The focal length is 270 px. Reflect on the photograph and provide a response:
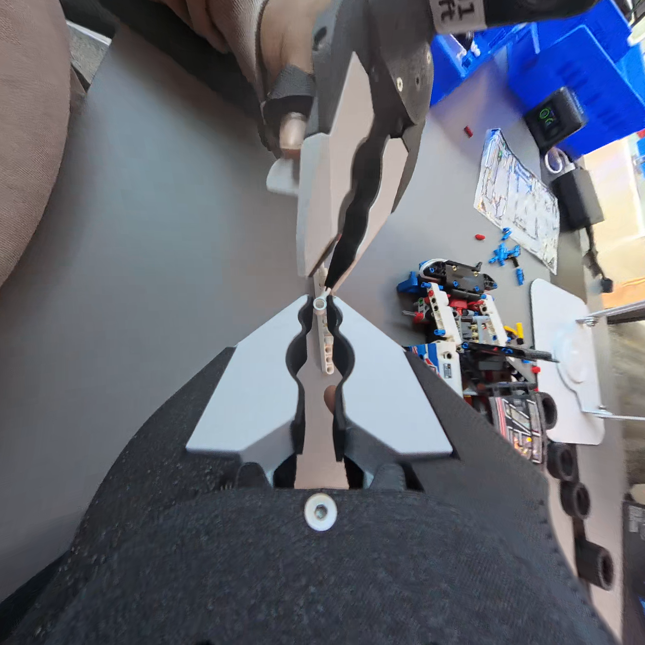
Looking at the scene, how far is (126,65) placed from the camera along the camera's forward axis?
20.0 cm

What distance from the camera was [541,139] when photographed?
0.482m

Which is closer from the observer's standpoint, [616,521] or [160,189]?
[160,189]

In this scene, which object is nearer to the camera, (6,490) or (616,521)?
(6,490)

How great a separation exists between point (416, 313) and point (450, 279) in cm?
4.8

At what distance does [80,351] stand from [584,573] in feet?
1.831

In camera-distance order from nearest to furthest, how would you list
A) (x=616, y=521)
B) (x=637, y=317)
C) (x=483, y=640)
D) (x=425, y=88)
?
(x=483, y=640) < (x=425, y=88) < (x=616, y=521) < (x=637, y=317)

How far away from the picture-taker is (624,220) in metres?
2.712

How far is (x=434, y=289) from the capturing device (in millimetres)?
255

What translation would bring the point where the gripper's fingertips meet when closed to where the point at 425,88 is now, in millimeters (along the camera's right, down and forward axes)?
(63, -128, 13)

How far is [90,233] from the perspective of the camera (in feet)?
0.563

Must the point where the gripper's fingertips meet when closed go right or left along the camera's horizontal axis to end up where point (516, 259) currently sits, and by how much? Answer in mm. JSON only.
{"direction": "right", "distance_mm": 274}

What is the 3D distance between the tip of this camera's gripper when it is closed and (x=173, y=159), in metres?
0.163

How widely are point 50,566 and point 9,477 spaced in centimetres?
4.9

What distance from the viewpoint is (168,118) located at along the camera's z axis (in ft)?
0.678

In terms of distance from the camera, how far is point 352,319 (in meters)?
0.112

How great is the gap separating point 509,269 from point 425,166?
185 mm

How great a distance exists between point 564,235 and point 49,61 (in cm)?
66.4

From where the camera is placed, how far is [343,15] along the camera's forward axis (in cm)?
11.3

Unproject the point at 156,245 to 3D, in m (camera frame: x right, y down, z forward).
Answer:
(-0.115, -0.054, 0.188)

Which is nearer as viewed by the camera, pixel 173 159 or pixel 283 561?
pixel 283 561

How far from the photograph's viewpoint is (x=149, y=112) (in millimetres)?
201

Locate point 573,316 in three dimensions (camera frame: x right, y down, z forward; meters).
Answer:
(0.400, -0.009, 0.430)

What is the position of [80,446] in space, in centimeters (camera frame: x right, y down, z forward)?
(-13.6, 6.9, 15.2)

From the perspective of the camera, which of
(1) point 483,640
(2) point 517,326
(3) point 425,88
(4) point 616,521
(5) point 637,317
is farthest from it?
(5) point 637,317

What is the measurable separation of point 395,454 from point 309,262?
98 mm

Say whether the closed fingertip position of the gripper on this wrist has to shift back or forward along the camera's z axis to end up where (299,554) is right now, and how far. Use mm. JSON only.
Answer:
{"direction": "back", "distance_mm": 108}
